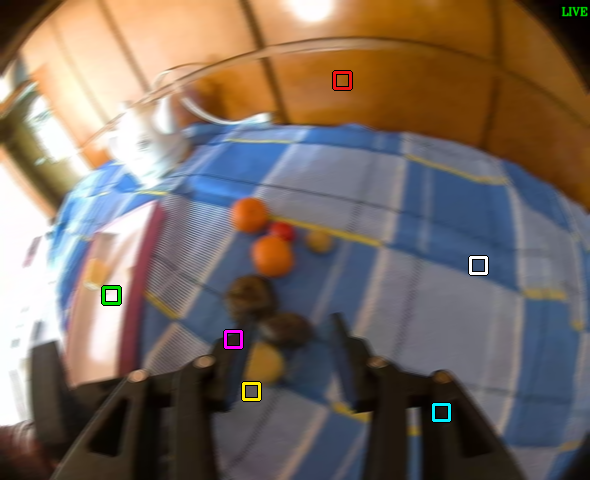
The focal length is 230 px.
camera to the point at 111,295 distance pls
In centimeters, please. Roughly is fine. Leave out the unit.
26
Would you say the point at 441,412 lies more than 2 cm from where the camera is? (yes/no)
yes
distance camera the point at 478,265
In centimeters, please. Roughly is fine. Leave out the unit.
17
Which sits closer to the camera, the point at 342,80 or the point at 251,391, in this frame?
point at 251,391
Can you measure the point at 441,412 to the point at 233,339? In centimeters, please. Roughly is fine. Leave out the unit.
9
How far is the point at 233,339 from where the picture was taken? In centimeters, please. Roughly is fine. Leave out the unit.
9
